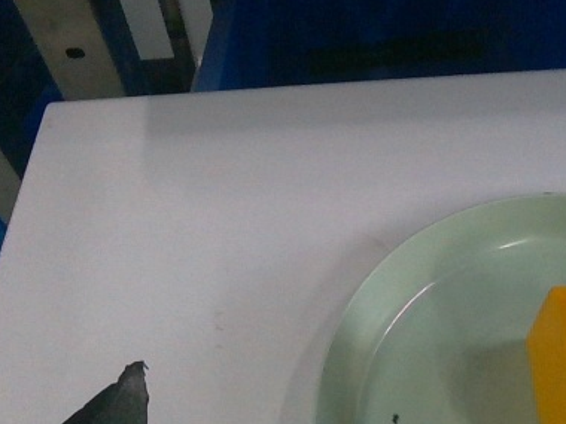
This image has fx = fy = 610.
1. Work out how far the gripper fingertips are from the green plate @ (358,405).
[a] 2.7 cm
[b] 10.6 cm
[c] 4.2 cm
[d] 6.7 cm
[b] 10.6 cm
